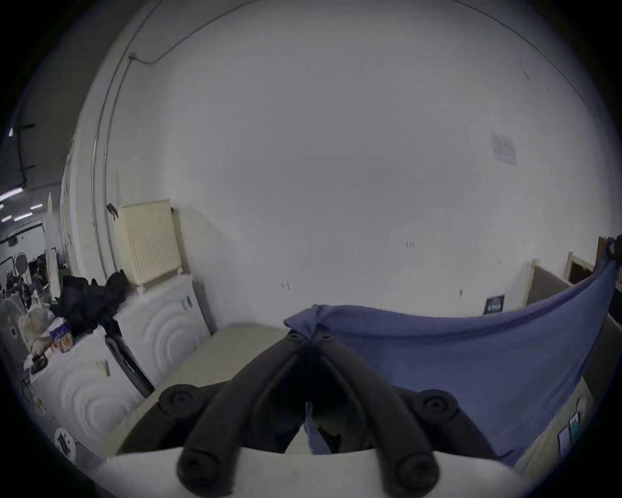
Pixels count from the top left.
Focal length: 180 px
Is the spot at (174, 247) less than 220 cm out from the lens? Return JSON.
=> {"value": true}
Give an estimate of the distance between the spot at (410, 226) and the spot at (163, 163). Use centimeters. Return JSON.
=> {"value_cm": 167.3}
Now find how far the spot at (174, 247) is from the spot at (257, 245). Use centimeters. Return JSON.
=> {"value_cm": 59.2}
